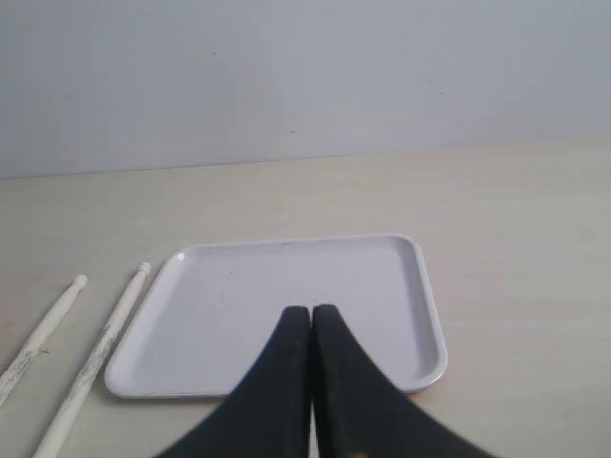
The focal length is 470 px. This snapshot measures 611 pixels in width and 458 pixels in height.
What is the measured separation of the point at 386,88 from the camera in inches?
25.34

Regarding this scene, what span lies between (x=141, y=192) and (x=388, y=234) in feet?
1.25

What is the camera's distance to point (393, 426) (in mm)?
68

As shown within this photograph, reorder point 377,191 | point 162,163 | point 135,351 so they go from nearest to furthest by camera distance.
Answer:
point 135,351
point 377,191
point 162,163

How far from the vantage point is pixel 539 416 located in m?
0.30

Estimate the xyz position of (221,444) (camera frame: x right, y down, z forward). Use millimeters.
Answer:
(-11, 31, 63)

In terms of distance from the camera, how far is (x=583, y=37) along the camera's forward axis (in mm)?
580

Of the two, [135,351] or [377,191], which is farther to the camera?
[377,191]

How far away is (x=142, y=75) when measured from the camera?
0.68m

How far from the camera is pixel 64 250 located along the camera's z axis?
1.855 feet

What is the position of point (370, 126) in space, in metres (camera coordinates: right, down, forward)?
(0.097, -0.121, 0.678)

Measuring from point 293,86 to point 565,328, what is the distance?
1.474 ft

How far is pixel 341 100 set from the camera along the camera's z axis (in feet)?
2.17

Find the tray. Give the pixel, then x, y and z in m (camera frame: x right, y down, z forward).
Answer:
(287,287), at (-0.015, 0.073, 0.443)

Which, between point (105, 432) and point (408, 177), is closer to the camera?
point (105, 432)

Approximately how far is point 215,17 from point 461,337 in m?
0.49

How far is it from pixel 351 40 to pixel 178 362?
0.45 m

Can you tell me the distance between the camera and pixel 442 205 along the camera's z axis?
0.55 metres
